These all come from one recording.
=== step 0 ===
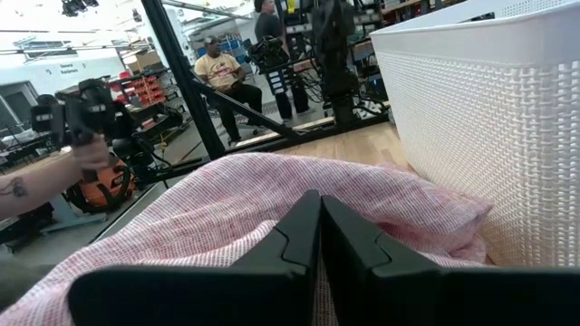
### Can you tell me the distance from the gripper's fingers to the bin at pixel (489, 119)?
169 millimeters

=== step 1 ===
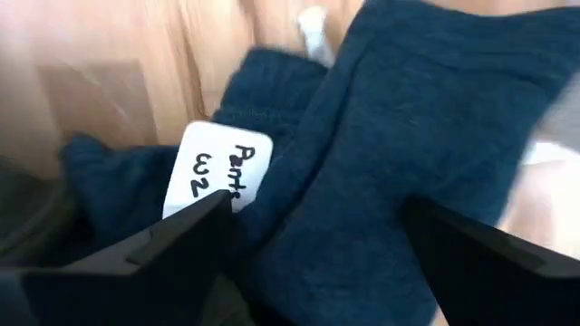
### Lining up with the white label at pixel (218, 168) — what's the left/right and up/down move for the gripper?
Left by 38 millimeters, then up by 16 millimeters

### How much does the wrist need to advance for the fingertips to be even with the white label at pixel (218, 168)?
7 millimeters

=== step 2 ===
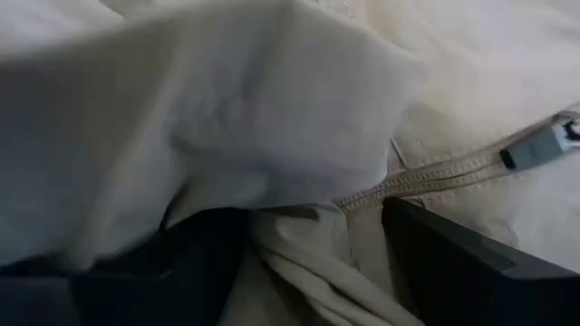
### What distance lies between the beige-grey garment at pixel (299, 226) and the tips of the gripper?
19 millimeters

